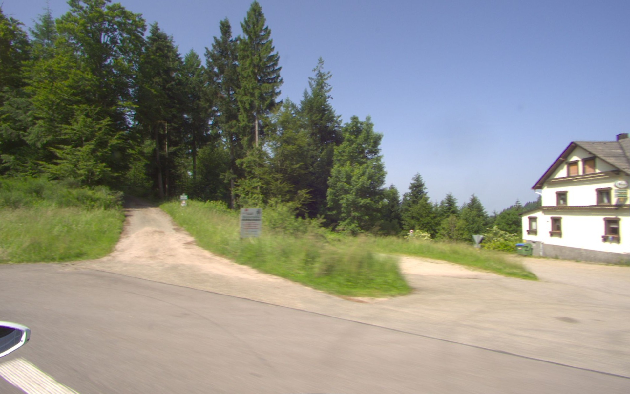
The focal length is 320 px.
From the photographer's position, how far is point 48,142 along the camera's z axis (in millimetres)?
33943

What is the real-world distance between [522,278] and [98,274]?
67.3 feet

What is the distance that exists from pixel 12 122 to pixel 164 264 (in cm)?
3408

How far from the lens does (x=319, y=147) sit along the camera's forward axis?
54527 millimetres

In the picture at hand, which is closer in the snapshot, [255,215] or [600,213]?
[255,215]

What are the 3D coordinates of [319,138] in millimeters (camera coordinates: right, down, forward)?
(754, -11056, 56953)

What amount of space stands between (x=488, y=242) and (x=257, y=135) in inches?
1483

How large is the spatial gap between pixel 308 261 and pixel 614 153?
104ft

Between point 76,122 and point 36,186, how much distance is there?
9.31 meters

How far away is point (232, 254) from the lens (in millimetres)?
11201

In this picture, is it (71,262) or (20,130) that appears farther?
(20,130)

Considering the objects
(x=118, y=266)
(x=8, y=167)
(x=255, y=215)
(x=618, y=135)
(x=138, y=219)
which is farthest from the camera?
(x=8, y=167)

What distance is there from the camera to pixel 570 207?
98.1 feet

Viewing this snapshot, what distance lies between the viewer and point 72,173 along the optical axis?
29.7 metres

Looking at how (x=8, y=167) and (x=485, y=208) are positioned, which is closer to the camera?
(x=8, y=167)

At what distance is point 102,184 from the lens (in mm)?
30426

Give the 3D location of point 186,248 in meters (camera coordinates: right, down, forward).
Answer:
(-5.16, 1.73, 12.90)

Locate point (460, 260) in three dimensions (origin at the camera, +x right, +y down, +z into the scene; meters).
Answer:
(10.47, 3.97, 23.16)

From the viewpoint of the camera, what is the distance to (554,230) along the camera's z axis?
32.4 meters

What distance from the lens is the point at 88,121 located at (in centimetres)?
3076

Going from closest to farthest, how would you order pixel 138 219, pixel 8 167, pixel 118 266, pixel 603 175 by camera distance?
pixel 118 266 → pixel 138 219 → pixel 603 175 → pixel 8 167

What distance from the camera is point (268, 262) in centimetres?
930

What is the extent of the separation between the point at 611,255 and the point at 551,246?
21.3ft
